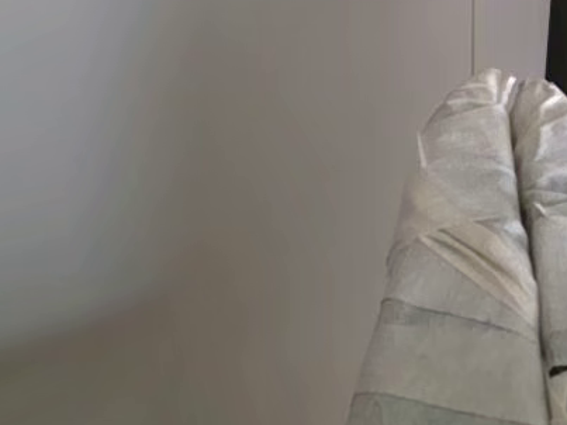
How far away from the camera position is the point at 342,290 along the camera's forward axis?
688mm

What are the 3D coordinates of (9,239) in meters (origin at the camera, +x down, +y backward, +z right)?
(0.013, -0.504, -0.138)

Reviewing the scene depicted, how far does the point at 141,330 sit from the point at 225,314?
5.9 centimetres

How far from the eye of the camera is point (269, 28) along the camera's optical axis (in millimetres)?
497

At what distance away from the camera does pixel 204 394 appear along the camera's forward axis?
2.241ft

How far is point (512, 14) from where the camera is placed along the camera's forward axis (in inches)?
23.35

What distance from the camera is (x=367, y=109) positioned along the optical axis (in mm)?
577

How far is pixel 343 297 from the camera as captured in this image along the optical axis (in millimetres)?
696

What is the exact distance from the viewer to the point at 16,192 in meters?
0.48

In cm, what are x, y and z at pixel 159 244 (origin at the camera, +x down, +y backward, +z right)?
(1.7, -56.0, -7.0)

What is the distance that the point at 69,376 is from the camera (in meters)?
0.59

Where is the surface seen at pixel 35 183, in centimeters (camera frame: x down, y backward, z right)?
(-1.6, -48.9, -12.2)

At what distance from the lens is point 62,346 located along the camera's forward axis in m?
0.57
